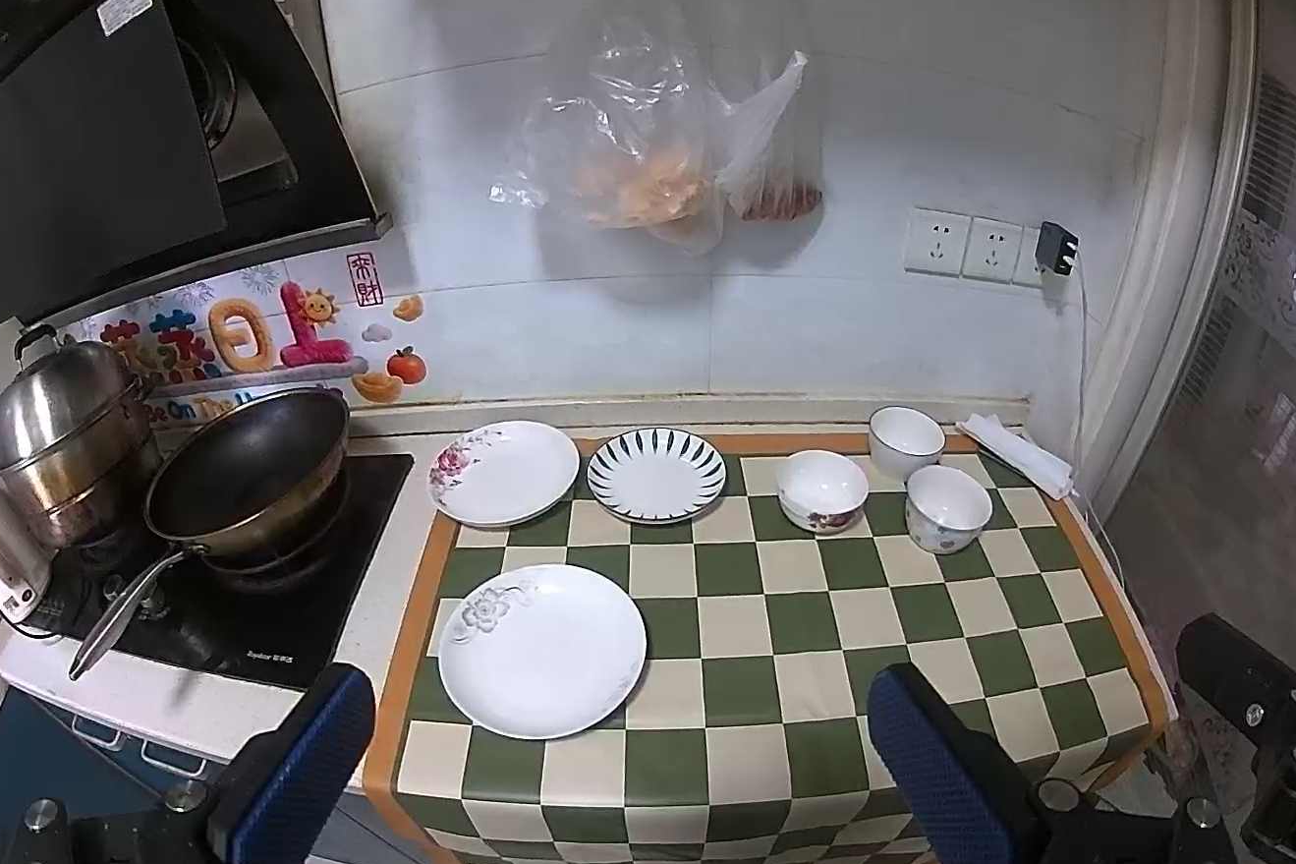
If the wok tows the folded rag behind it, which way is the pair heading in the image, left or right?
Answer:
left
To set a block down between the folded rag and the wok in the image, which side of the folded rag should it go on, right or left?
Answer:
left
